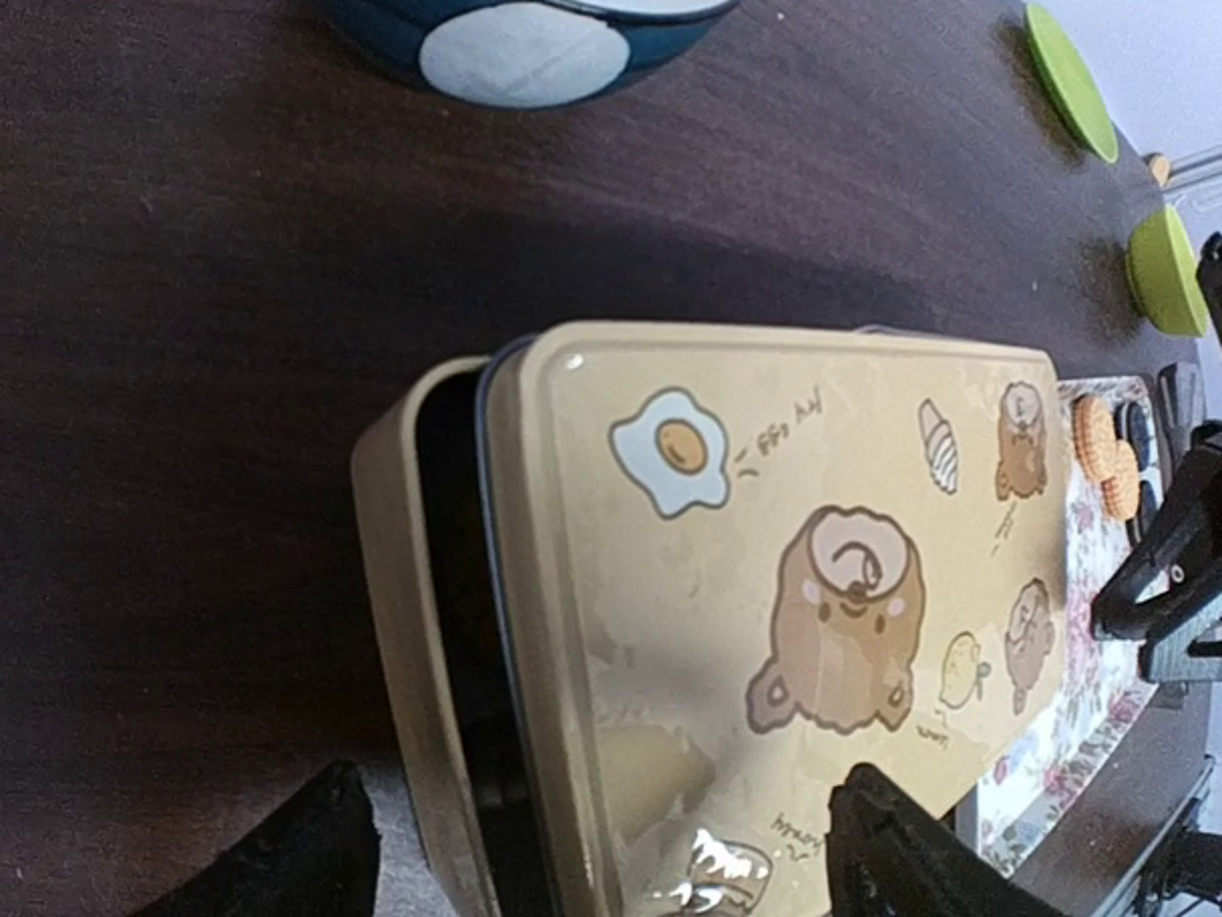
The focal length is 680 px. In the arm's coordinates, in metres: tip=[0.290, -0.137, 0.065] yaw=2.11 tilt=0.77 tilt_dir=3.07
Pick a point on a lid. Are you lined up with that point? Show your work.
Lid: pixel (782, 543)
Spot straight below the gripper: (603, 805)
Gap right in the image ≈ 0.033 m
Gap up in the image ≈ 0.041 m
Image right, in the arm's axes = (cos(yaw), sin(yaw)) = (cos(2.11), sin(2.11)) = (-0.513, 0.858)
Image up, in the arm's axes = (-sin(yaw), cos(yaw)) = (-0.858, -0.513)
Move = gap right × image right + gap up × image up = 0.033 × (-0.513, 0.858) + 0.041 × (-0.858, -0.513) = (-0.052, 0.007) m
Goal = tip + move = (0.290, -0.137) + (-0.052, 0.007) = (0.238, -0.130) m
Distance to move = √((-0.052)² + 0.007²) = 0.052 m
Lined up (within 0.02 m)? 0.052 ≥ 0.02, so no
